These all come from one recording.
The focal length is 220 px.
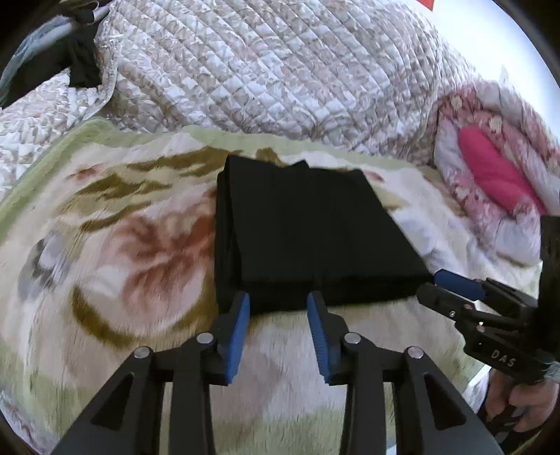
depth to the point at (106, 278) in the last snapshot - 146 mm.
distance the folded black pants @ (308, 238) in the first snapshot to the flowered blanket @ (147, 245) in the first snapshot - 160 mm.
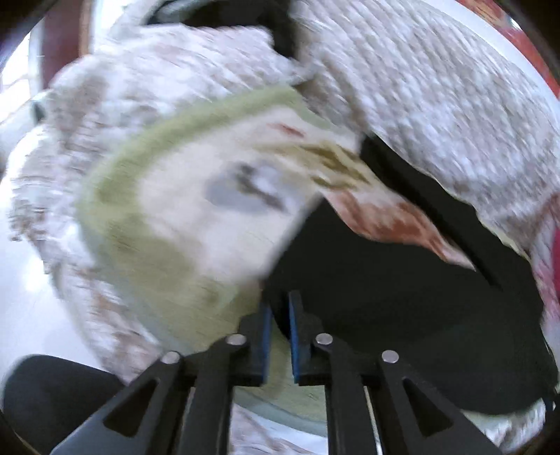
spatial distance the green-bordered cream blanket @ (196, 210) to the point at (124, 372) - 136 mm.
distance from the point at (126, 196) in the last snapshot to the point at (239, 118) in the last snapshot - 191 mm.
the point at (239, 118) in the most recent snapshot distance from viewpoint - 262 mm.
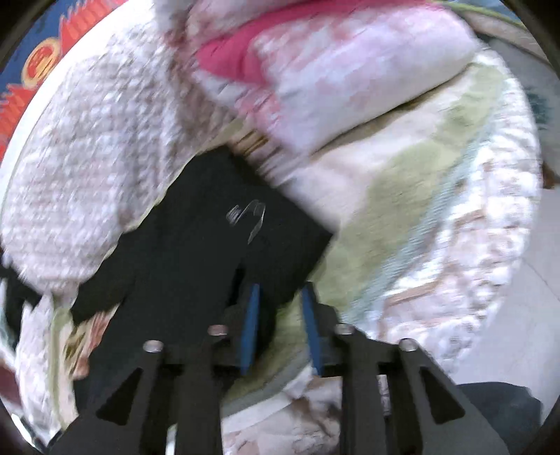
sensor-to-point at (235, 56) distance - 231 mm.
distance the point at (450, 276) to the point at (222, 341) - 163 mm.
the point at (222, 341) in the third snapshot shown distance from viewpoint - 71 mm.
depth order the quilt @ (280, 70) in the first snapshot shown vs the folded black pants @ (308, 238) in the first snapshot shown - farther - The quilt.
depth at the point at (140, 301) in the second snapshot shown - 114 mm.
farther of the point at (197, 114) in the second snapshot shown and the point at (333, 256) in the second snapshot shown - The point at (197, 114) in the second snapshot shown.
